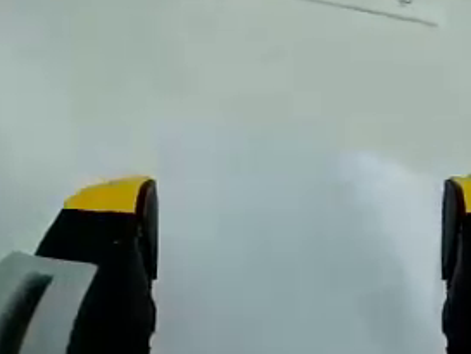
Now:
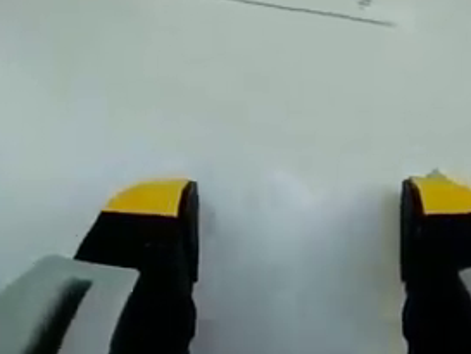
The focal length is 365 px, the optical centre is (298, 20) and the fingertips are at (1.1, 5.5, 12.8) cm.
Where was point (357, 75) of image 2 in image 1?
[399, 77]
